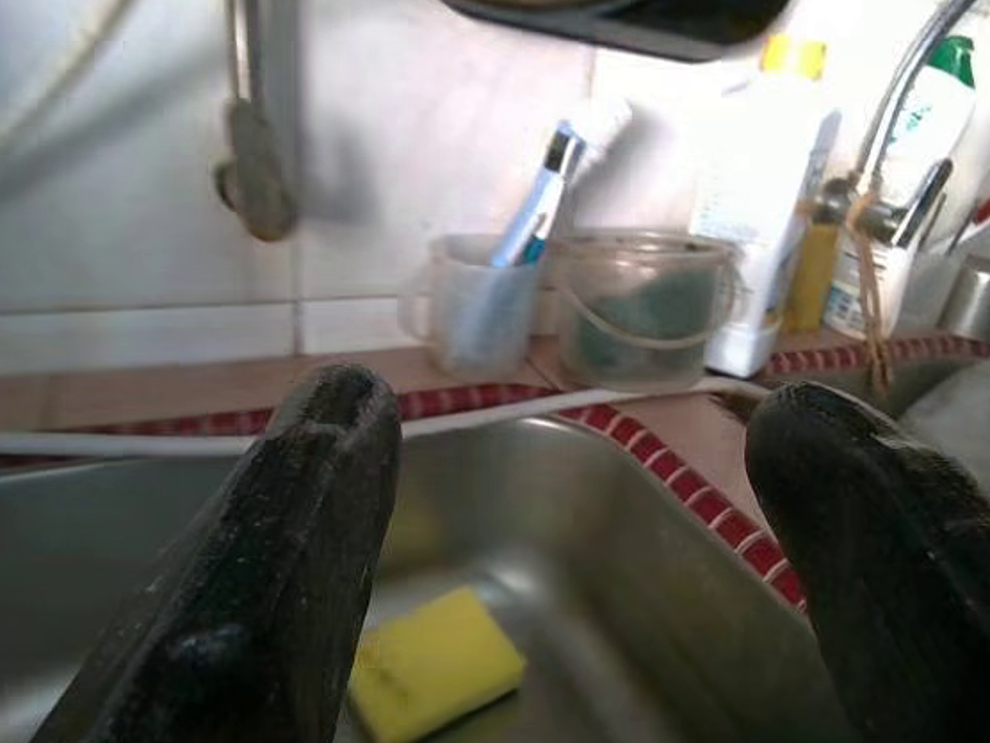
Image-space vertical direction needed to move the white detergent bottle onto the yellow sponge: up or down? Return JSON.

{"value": "down"}

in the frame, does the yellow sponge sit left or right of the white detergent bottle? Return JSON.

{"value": "left"}

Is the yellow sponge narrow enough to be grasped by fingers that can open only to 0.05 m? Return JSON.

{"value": false}

